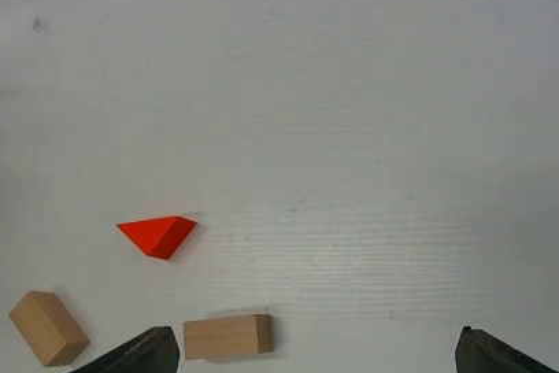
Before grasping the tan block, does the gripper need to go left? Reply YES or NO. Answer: YES.
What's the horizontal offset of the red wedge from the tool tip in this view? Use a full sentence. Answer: The side offset from the fingertips to the red wedge works out to 0.10 m to the left.
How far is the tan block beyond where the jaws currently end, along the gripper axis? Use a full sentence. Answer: Along the gripper's pointing direction, the tan block lies ahead of the fingertips by 0.10 m.
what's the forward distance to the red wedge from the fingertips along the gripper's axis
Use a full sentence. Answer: Counting only the direction the gripper points, the red wedge is ahead of the jaw tips by 0.16 m.
